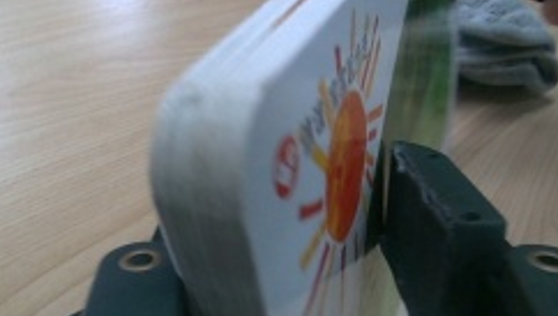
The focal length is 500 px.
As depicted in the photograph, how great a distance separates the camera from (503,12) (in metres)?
0.299

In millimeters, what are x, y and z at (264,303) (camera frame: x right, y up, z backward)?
(-2, -18, -62)

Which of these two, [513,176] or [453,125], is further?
[453,125]

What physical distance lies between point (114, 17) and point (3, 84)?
95 mm

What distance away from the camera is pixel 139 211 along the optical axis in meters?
0.197

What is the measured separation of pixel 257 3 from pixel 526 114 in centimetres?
20.2

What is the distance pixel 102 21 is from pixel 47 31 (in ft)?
0.112

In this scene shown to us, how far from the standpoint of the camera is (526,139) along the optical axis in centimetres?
28.9

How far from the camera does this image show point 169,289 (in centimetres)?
6.9

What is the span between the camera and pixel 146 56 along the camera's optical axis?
29.0 centimetres

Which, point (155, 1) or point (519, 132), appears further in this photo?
point (155, 1)

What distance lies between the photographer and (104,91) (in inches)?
10.07

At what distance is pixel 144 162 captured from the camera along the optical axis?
219 millimetres

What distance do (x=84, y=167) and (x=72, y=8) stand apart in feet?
0.508

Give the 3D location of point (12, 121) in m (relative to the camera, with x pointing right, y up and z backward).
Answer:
(-0.120, 0.016, -0.226)

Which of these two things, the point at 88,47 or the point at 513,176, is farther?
the point at 88,47

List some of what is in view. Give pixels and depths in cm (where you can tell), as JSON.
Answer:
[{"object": "grey cloth", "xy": [499, 35], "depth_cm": 29.4}, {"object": "sun", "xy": [344, 160]}]

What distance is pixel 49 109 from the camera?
237mm
